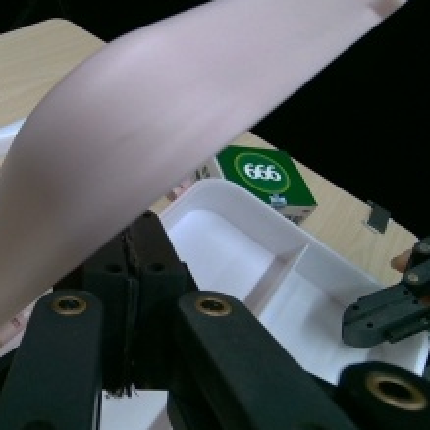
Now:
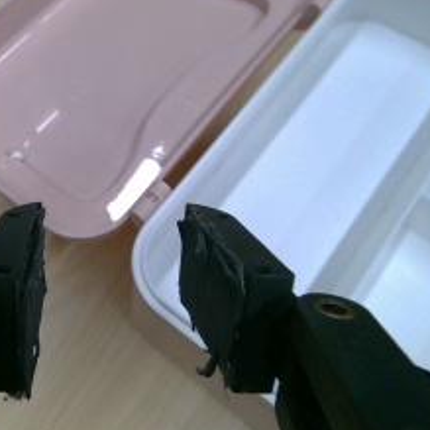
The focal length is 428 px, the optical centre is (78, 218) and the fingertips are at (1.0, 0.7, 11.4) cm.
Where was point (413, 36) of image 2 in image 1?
[243, 229]
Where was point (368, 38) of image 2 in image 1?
[213, 224]
